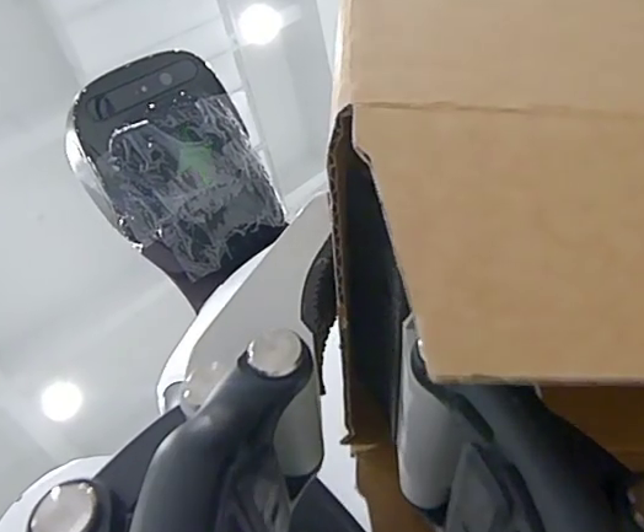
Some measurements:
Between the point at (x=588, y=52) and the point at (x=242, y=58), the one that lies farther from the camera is the point at (x=242, y=58).
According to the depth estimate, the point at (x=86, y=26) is 3.27 meters from the camera.
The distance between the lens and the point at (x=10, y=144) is 3.51 meters.
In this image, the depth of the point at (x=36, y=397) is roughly 4.28 meters.
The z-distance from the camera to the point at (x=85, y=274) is 4.10 meters.
